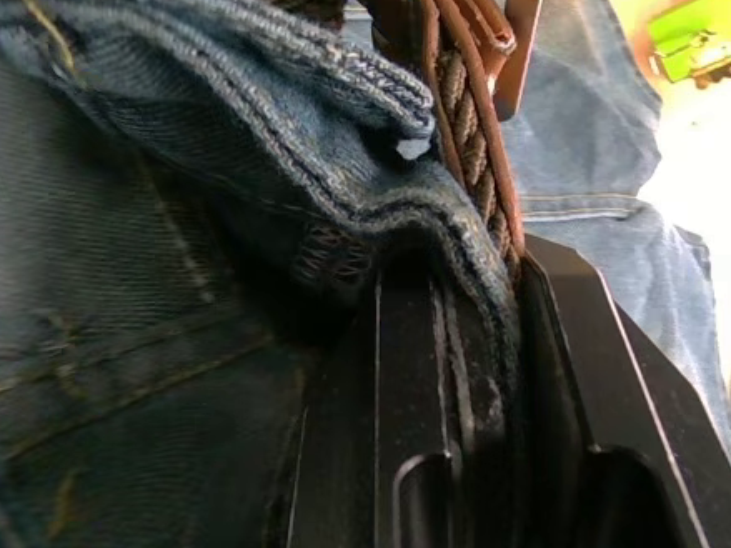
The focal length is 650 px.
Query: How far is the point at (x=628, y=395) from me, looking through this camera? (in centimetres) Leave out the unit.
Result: 6.2
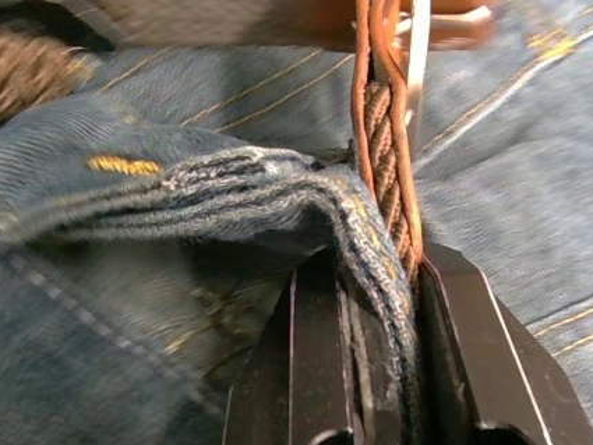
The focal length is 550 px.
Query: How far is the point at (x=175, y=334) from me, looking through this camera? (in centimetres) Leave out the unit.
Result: 9.9
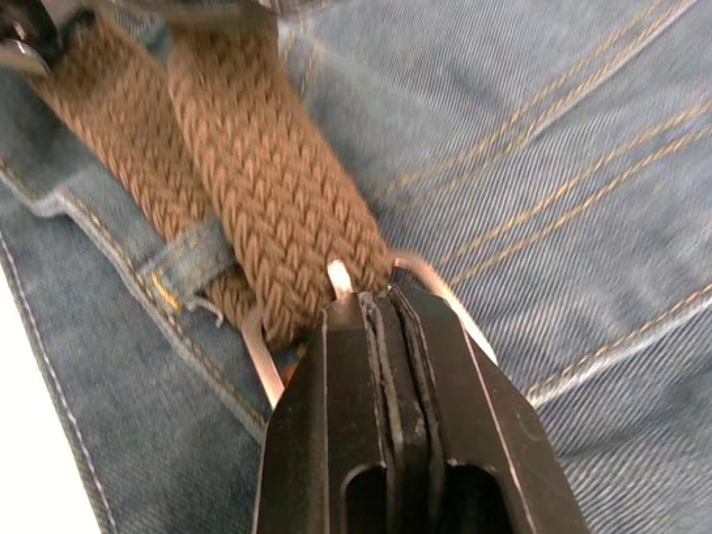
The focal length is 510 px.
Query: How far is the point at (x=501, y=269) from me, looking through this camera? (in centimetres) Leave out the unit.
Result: 12.4
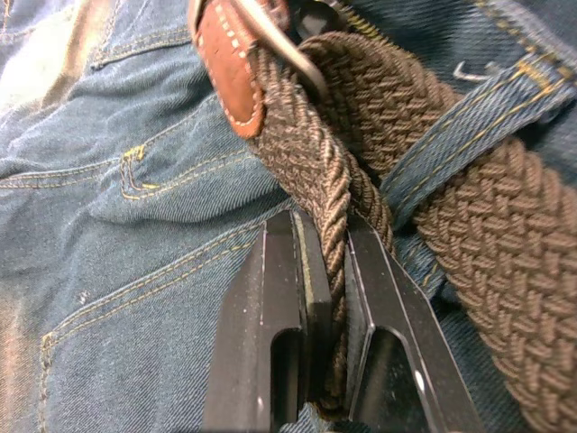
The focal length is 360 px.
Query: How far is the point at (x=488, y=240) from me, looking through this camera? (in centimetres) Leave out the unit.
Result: 7.7
